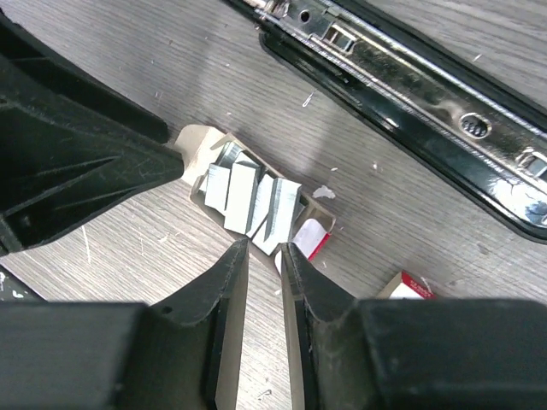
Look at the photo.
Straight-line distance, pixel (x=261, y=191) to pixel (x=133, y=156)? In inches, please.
2.4 in
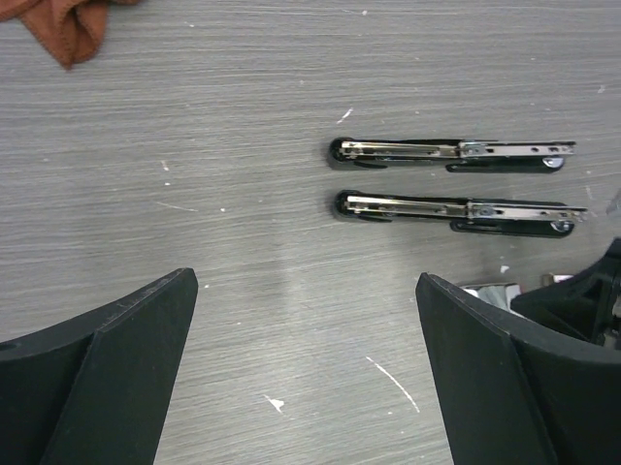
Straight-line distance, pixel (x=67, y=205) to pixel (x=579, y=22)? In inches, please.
24.5 in
